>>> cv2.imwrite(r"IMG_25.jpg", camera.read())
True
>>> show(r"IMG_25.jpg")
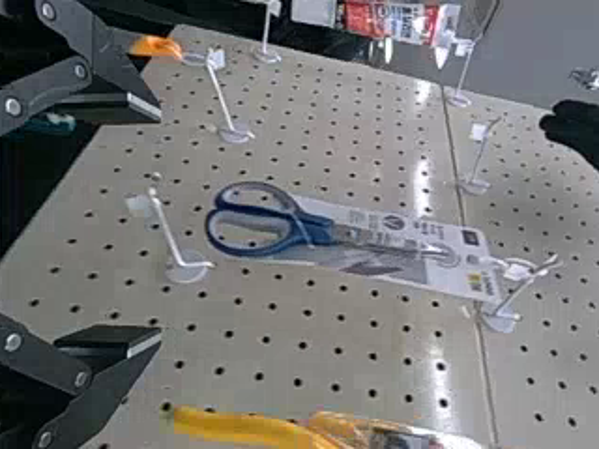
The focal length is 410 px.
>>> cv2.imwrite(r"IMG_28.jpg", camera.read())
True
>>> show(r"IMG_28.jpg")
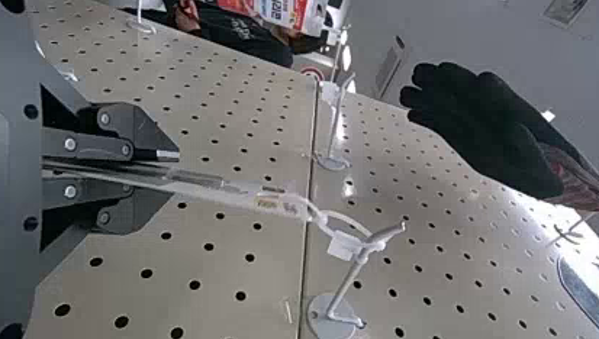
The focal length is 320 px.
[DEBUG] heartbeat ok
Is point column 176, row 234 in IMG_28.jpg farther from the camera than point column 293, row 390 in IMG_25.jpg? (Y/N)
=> N
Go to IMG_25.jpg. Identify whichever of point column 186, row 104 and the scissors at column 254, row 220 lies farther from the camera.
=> point column 186, row 104
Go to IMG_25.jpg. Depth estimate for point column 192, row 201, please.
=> 39.9 centimetres
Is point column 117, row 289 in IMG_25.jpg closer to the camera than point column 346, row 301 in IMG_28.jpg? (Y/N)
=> N
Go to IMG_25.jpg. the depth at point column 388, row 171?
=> 46.4 centimetres
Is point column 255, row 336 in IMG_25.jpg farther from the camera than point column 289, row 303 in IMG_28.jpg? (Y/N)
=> Y
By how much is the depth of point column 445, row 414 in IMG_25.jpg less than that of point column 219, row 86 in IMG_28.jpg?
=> 8.4 centimetres
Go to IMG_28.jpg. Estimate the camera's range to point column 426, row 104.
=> 30.2 centimetres
